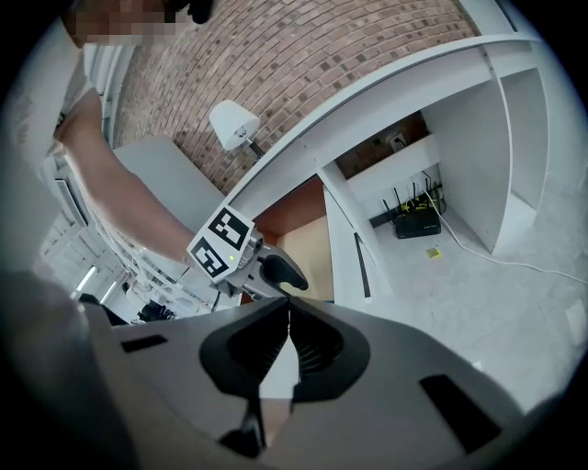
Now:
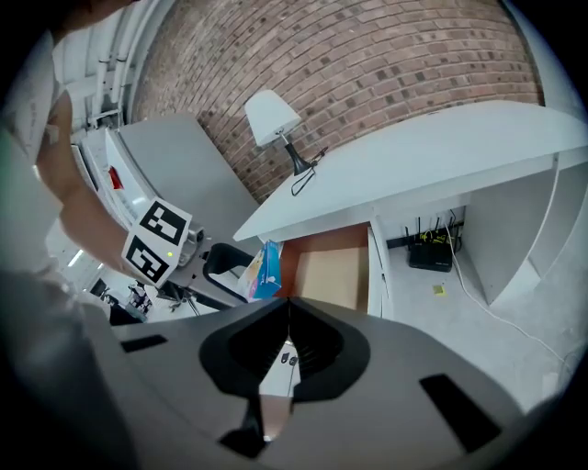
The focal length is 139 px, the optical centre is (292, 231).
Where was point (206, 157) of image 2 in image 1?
[184, 172]
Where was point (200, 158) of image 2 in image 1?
[178, 173]
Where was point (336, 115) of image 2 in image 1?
[292, 111]
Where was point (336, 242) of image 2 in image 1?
[304, 214]
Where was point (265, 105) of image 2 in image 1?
[225, 112]
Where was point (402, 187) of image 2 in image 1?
[314, 117]
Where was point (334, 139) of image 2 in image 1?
hidden
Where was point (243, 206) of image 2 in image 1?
hidden
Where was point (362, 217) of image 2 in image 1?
[308, 171]
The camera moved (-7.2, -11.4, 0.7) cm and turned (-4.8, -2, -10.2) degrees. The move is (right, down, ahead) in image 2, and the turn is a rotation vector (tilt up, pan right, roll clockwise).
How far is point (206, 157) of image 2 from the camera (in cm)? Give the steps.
Same point in image 1: (184, 172)
Lens distortion: too large to triangulate
Estimated depth ≈ 71.3 cm
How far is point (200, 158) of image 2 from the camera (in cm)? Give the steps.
Same point in image 1: (178, 173)
Lens distortion: too large to triangulate
Estimated depth ≈ 68.1 cm
